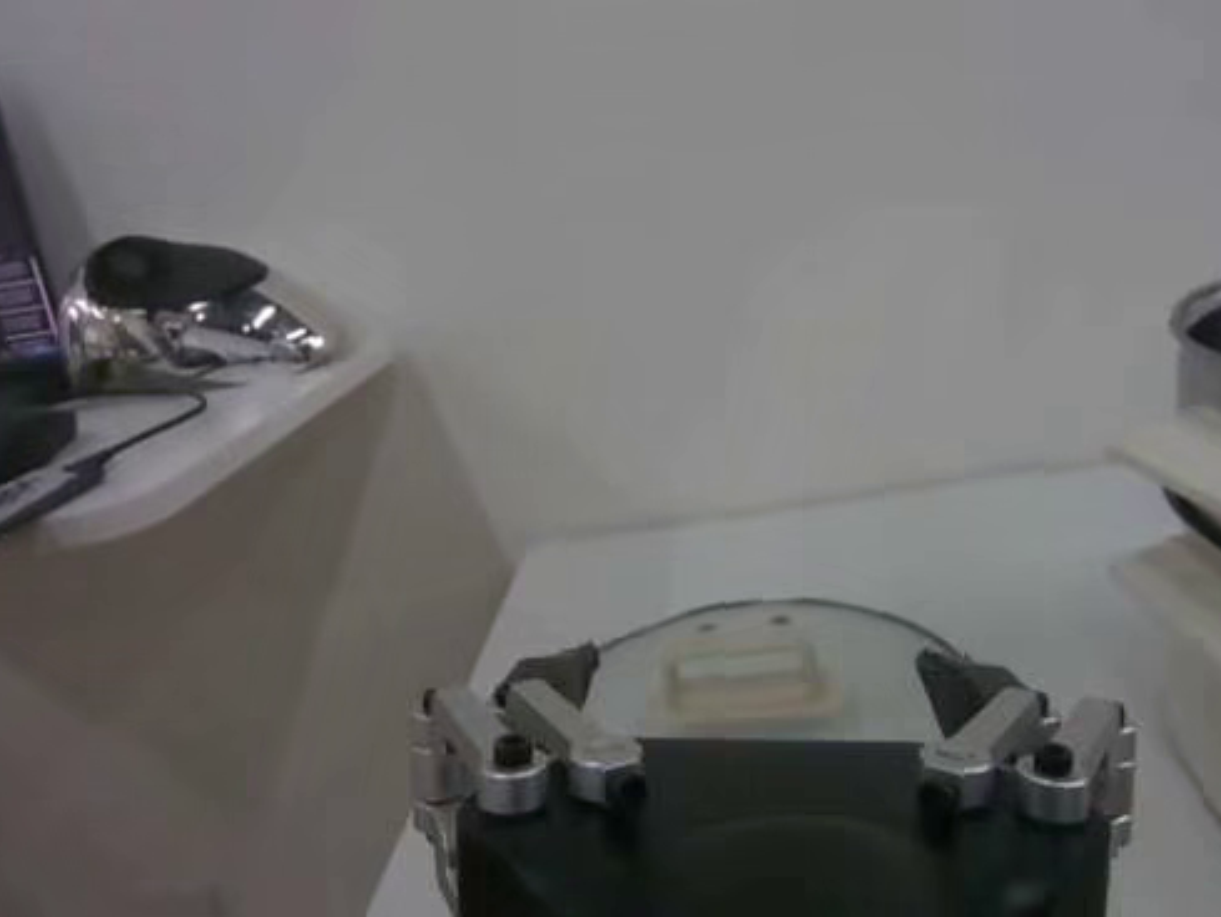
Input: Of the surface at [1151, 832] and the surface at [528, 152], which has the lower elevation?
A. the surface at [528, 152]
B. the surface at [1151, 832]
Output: B
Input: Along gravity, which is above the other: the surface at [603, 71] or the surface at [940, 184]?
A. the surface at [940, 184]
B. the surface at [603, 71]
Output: B
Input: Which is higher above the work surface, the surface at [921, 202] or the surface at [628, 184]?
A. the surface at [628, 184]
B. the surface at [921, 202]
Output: A
